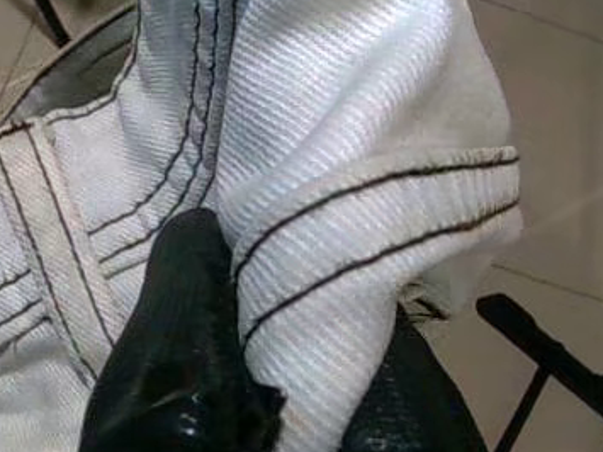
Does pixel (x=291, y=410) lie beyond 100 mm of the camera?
no
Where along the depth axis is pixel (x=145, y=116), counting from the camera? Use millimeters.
112 mm
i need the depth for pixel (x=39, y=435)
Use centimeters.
11.3 cm
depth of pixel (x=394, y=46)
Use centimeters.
7.2 cm
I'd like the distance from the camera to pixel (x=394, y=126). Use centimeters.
6.9 cm
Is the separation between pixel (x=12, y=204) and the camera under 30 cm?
yes
